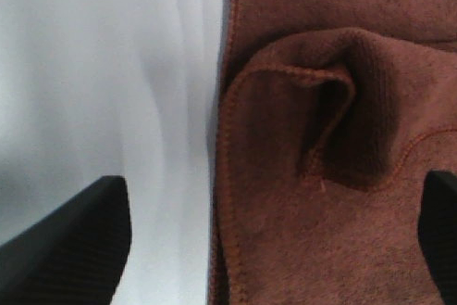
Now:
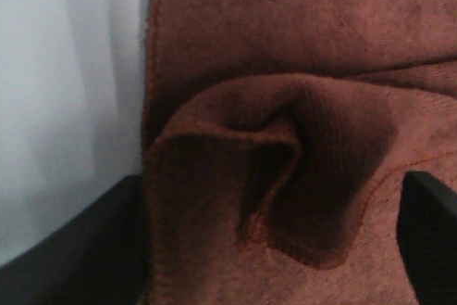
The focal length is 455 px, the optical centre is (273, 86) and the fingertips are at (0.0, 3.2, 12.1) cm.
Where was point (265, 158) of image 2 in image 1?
[323, 102]
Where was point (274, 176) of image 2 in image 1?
[330, 117]
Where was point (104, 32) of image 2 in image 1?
out of view
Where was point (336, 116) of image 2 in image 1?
[383, 61]
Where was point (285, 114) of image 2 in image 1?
[341, 61]
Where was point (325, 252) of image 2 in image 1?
[373, 176]
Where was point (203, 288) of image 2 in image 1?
[264, 203]
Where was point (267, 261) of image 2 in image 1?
[322, 195]
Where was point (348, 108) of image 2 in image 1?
[394, 56]
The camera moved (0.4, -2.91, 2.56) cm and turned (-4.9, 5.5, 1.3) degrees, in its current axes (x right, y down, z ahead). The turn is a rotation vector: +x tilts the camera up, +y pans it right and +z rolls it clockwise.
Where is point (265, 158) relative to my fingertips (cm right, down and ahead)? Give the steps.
Same point in image 1: (323, 102)
Lens distortion: small
With the camera's turn undone = (323, 102) rotated by (4.9, -5.5, -1.3) degrees = (279, 62)
Shift in y = 62 − 158 = -96 px
Pixels from centre = 62 − 86 = -24 px
Depth = (focal length × move down − pixels from centre × move ahead) / shift = (455 × (-2.91) − (-24) × 2.56) / (-96) = (-1324.05 − (-61.44)) / (-96) = -1262.61 / (-96) = 13.2 cm
Right of the camera = (x − centre x) × depth / focal length = (265 − 273) × 13.2 / 455 = -0.2 cm
Down from the camera = (y − centre y) × depth / focal length = (158 − 86) × 13.2 / 455 = 2.1 cm
From the fingertips = (right, down, depth) − fingertips = (-0.2, 2.1, 13.2) − (0.0, 3.2, 12.1) = (-0.2, -1.1, 1.1) cm
Would the fingertips close on that exact spot? maybe
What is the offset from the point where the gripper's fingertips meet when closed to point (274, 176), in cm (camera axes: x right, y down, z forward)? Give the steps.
Same point in image 1: (330, 117)
Lens distortion: small
With the camera's turn undone = (330, 117) rotated by (4.9, -5.5, -1.3) degrees = (286, 77)
Shift in y = 77 − 176 = -99 px
Pixels from centre = 77 − 86 = -9 px
Depth = (focal length × move down − pixels from centre × move ahead) / shift = (455 × (-2.91) − (-9) × 2.56) / (-99) = (-1324.05 − (-23.04)) / (-99) = -1301.01 / (-99) = 13.1 cm
Right of the camera = (x − centre x) × depth / focal length = (274 − 273) × 13.1 / 455 = 0.0 cm
Down from the camera = (y − centre y) × depth / focal length = (176 − 86) × 13.1 / 455 = 2.6 cm
From the fingertips = (right, down, depth) − fingertips = (0.0, 2.6, 13.1) − (0.0, 3.2, 12.1) = (0.0, -0.6, 1.0) cm
Would the fingertips close on that exact spot? maybe
